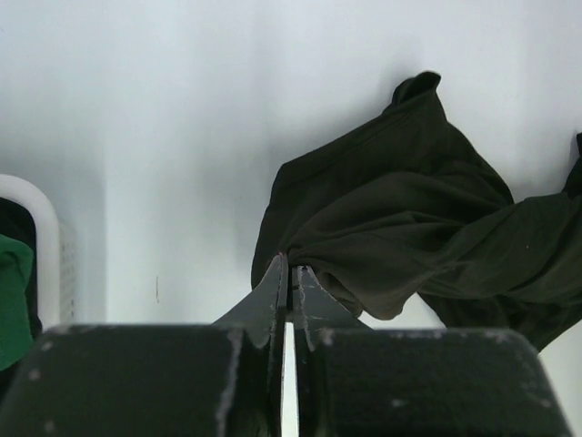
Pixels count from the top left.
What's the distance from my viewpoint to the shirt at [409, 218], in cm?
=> ~32 centimetres.
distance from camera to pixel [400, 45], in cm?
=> ~36 centimetres.
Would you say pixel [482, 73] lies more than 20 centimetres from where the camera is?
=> Yes.
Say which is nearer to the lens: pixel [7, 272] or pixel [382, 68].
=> Pixel [7, 272].
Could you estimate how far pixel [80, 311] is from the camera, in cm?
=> ~34 centimetres.
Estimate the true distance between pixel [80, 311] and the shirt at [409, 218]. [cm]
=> ~33 centimetres.
